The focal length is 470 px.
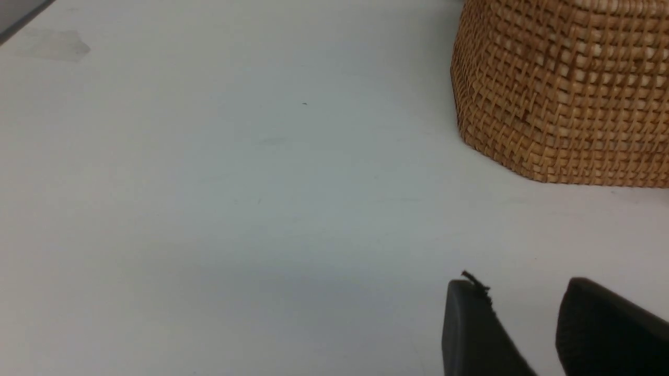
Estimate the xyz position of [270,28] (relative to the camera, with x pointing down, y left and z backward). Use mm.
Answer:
(-159, 64, -454)

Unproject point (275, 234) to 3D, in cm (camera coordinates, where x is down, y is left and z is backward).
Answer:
(2.3, 3.5, -26.8)

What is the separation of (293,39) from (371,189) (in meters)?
0.210

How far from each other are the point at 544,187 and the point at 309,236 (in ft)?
0.505

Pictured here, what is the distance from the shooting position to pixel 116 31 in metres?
0.440

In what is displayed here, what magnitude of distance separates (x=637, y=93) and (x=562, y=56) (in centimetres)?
4.8

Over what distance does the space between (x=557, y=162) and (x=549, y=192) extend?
20 mm

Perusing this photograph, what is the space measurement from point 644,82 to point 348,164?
0.568ft

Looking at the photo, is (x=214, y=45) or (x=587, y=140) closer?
(x=587, y=140)

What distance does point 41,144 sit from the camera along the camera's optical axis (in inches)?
12.56

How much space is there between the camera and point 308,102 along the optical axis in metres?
0.365

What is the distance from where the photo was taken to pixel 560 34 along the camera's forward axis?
9.90 inches

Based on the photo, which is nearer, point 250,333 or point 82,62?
point 250,333

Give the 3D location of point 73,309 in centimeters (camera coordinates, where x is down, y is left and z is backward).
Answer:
(5.6, 12.8, -23.0)

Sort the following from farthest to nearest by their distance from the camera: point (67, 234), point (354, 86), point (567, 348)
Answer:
point (354, 86)
point (67, 234)
point (567, 348)

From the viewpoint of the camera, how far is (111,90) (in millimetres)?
370

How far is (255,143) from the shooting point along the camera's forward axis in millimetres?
326

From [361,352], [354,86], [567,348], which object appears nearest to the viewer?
[567,348]

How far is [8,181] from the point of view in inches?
11.51

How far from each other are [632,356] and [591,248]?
0.639 ft

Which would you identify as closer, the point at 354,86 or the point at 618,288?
the point at 618,288

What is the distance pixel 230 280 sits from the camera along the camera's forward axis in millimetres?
244

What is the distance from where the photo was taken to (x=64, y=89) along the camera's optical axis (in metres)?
0.368
